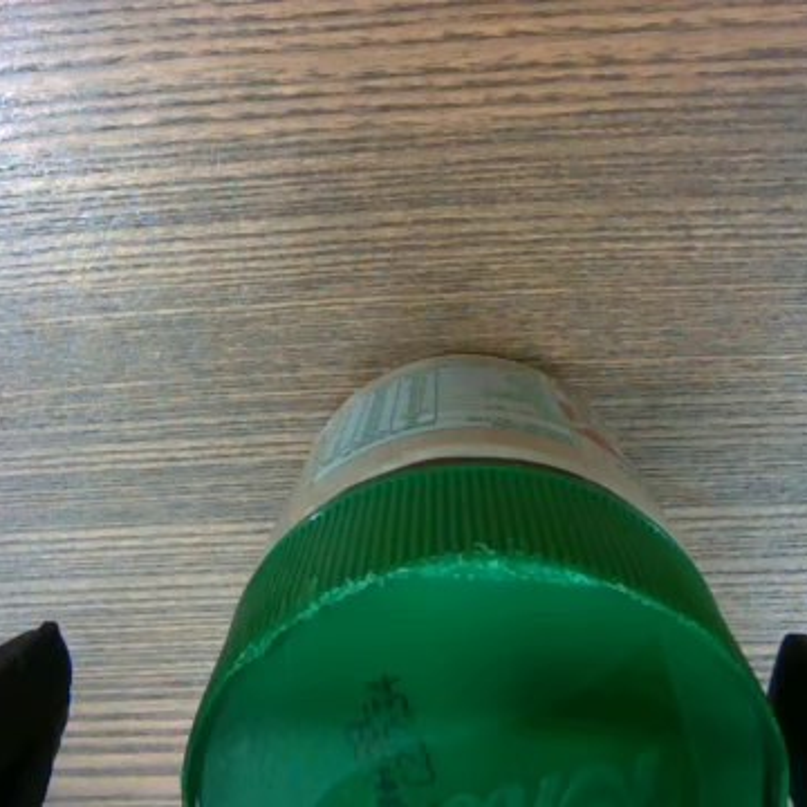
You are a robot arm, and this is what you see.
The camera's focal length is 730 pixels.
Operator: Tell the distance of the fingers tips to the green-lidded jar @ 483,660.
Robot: 24 mm
